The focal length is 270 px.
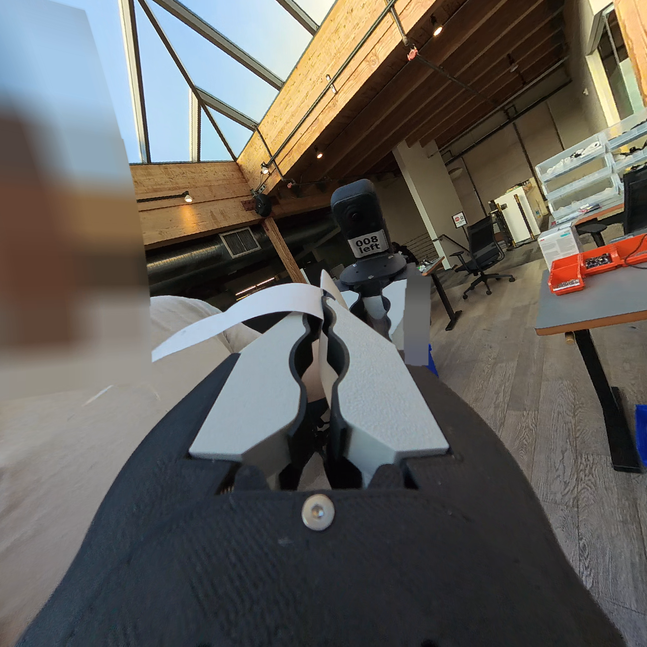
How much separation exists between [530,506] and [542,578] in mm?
12

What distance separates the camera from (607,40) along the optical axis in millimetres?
3968

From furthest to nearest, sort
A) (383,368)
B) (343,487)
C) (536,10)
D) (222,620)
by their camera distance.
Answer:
1. (536,10)
2. (343,487)
3. (383,368)
4. (222,620)

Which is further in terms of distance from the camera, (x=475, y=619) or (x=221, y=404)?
(x=221, y=404)

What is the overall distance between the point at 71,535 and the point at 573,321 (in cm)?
130.3

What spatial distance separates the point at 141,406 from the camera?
289mm

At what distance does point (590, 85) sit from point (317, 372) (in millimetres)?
7282

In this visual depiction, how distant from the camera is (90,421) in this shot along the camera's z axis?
26.2 centimetres

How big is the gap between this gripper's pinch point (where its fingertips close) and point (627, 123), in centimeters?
354.5

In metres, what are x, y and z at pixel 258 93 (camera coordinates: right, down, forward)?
(-1.024, -3.651, 4.309)

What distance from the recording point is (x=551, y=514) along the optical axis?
1.12m

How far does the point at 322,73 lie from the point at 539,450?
15.314ft

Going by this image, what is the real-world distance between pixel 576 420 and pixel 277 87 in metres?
5.23

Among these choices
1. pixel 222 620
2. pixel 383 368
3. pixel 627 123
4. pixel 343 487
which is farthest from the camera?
pixel 627 123

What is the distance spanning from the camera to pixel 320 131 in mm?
3958

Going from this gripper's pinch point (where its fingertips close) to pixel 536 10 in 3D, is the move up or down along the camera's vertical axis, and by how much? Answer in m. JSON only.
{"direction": "up", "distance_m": 4.689}

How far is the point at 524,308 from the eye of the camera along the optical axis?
2.90 metres

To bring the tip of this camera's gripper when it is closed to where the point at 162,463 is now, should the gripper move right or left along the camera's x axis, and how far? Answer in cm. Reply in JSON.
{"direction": "left", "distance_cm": 3.5}

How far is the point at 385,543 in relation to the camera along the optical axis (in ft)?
0.15

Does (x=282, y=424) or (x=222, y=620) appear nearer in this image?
(x=222, y=620)

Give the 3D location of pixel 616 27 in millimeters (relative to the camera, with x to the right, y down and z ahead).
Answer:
(3335, -3373, 3089)

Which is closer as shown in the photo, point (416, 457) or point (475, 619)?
point (475, 619)

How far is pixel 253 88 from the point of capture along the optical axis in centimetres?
422.7

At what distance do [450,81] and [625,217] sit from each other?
4.28 metres

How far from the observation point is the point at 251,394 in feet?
0.26

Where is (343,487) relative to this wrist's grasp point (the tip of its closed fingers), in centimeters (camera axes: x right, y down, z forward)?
(2.3, 18.5, 13.1)

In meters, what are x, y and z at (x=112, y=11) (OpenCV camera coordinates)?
(-2.361, -3.478, 3.030)
